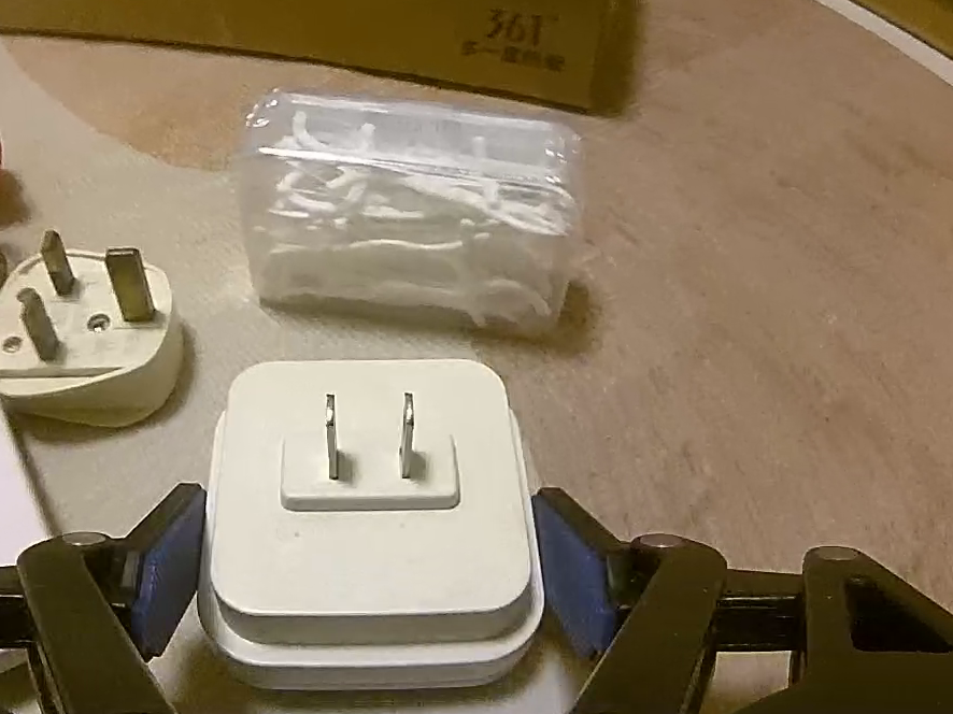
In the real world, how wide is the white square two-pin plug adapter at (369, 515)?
5.1 cm
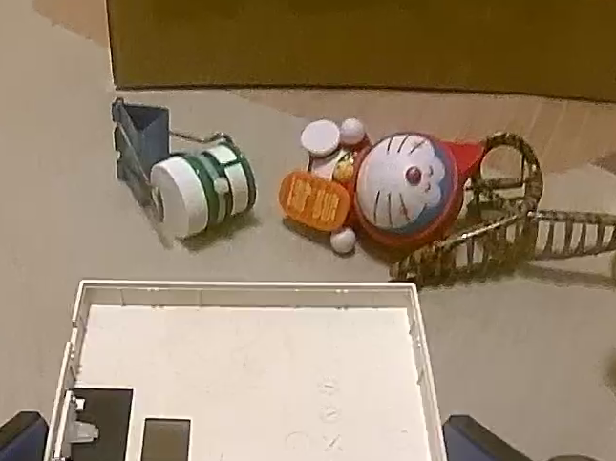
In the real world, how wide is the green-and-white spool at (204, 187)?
3.9 cm
